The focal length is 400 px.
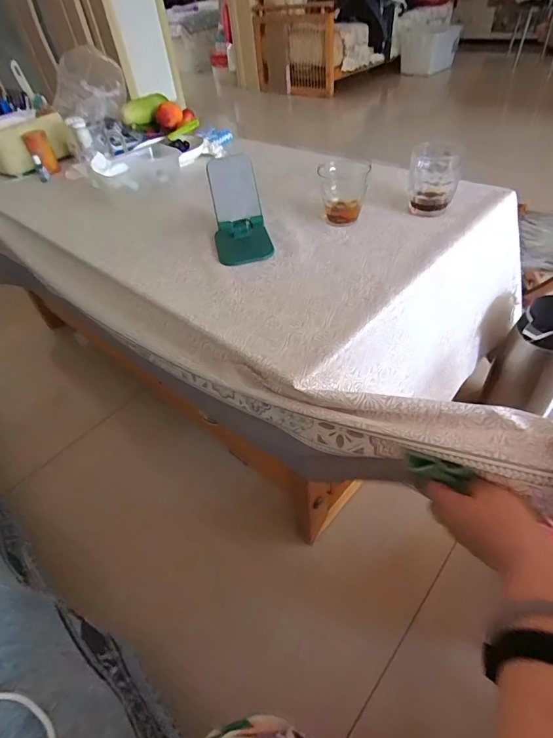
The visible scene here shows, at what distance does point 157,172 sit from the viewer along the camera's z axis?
0.850 m

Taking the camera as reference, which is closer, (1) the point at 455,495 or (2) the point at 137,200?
(1) the point at 455,495

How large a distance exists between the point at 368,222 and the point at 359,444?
1.314 ft

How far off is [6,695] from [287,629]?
481 mm

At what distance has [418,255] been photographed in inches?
23.74

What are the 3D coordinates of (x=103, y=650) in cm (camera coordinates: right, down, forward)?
(-20.7, 33.6, 48.3)

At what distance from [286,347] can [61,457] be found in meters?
0.670

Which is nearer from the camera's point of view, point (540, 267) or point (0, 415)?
point (540, 267)

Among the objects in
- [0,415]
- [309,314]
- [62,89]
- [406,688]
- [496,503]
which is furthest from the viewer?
[0,415]

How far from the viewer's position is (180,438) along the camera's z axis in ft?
3.529

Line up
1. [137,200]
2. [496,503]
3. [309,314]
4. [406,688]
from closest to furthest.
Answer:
[496,503], [309,314], [406,688], [137,200]

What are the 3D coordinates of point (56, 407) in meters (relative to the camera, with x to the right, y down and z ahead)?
(-0.728, 0.129, 1.335)

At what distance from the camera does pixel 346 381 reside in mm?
504

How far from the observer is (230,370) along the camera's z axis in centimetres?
51.2

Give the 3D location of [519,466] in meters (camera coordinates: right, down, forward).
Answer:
(0.218, 0.087, 0.362)

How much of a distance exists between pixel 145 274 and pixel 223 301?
0.148 metres

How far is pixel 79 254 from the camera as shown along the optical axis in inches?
27.30

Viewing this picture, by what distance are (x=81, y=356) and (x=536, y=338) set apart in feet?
4.230

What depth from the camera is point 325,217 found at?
2.265 ft

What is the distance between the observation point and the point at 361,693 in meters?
0.633

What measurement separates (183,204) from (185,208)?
0.046 feet

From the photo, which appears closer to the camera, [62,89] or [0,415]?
[62,89]

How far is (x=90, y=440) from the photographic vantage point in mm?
941
